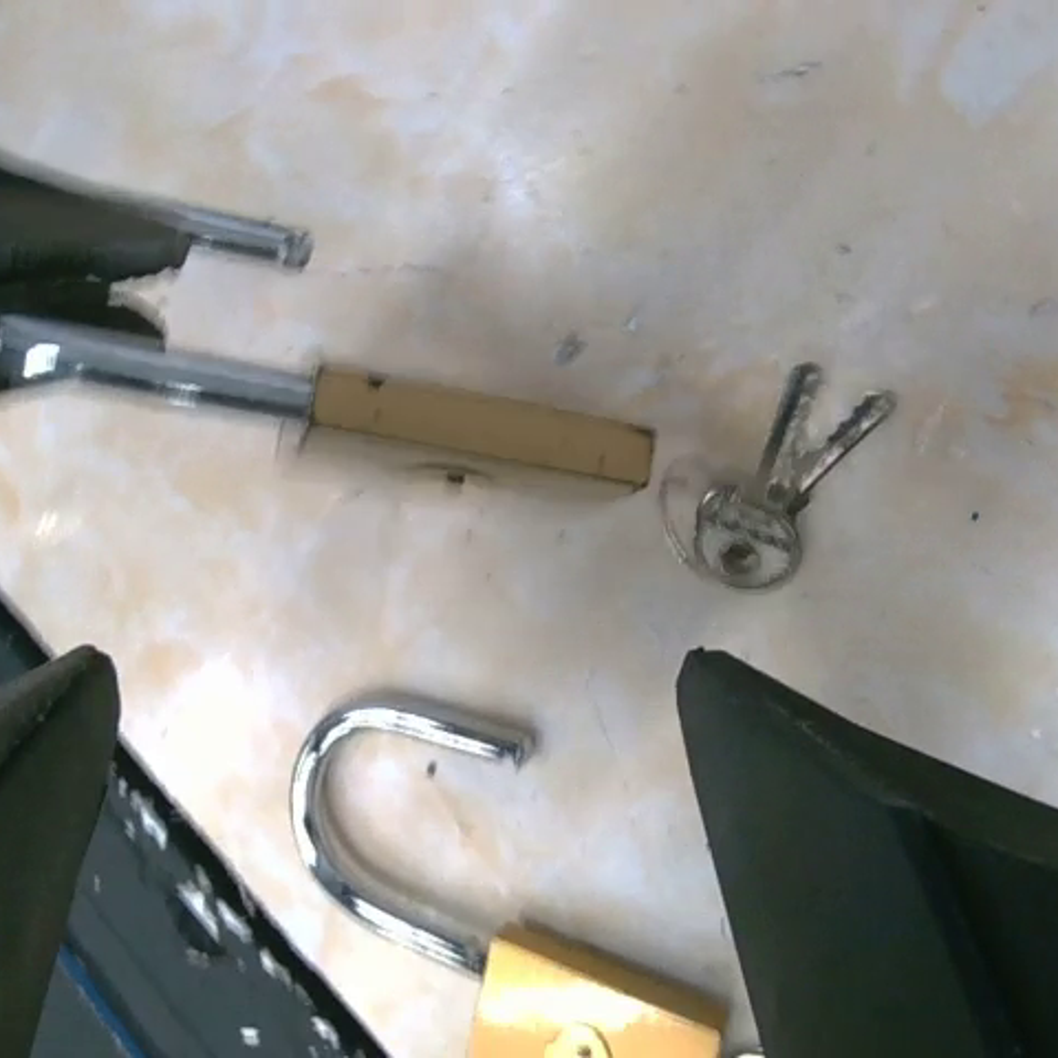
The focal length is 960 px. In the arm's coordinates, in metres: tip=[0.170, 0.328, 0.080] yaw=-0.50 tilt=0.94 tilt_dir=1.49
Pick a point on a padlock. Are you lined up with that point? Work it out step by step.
Padlock: at (569, 1003)
Where the gripper would land if it went straight down: (554, 623)
Offset right in the picture ≈ 0.008 m
Offset up in the picture ≈ -0.079 m
Picture right, in the arm's axes = (cos(yaw), sin(yaw)) = (cos(-0.50), sin(-0.50)) = (0.878, -0.479)
Picture up, in the arm's axes = (-sin(yaw), cos(yaw)) = (0.479, 0.878)
Move = offset right × picture right + offset up × picture up = 0.008 × (0.878, -0.479) + (-0.079) × (0.479, 0.878) = (-0.031, -0.073) m
New position = tip + move = (0.170, 0.328) + (-0.031, -0.073) = (0.139, 0.255) m
Length of the move = √((-0.031)² + (-0.073)²) = 0.079 m
Lined up (within 0.02 m)? 0.079 ≥ 0.02, so no
